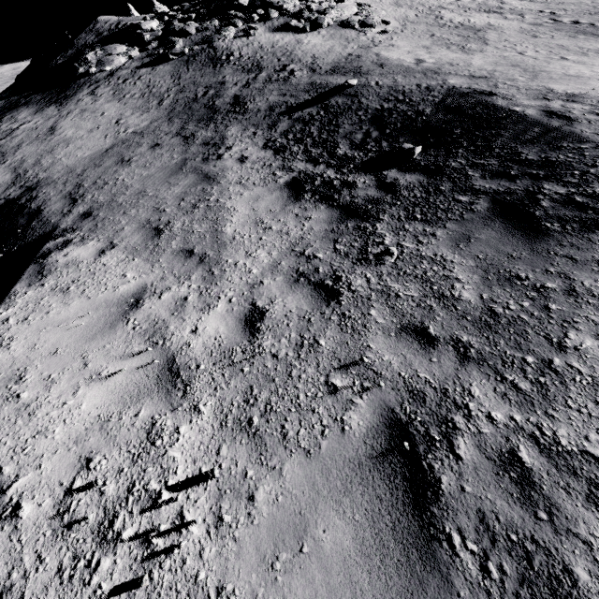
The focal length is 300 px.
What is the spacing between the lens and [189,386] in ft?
10.4

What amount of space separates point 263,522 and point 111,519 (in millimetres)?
1153

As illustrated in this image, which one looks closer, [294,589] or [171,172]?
[294,589]

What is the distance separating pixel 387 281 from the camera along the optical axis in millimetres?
3953

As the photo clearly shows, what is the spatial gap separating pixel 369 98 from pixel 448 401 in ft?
33.9

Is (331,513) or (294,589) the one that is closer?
(294,589)

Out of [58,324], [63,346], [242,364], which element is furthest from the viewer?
[58,324]

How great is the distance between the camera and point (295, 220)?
18.5 feet

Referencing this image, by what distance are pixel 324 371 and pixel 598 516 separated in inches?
83.6

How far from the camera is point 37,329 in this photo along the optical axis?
4.06m

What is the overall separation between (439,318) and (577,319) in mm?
1238

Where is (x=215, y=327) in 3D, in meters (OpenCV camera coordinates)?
(-1.08, 0.36, 3.87)

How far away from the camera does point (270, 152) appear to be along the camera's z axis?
8234 millimetres

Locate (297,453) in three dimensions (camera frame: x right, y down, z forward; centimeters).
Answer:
(-2, 129, 251)

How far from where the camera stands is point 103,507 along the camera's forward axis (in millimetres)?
2318

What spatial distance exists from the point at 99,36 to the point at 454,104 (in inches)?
1026

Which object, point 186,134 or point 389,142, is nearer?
point 389,142

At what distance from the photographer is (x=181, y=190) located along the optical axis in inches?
289

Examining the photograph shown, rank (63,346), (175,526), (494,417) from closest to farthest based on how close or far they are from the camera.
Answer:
(175,526) → (494,417) → (63,346)

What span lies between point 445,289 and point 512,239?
1.38m

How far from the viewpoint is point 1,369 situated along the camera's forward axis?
3506 millimetres

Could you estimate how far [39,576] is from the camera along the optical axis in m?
2.02

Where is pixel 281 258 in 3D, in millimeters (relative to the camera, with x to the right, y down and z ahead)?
(-295, -659, 4848)
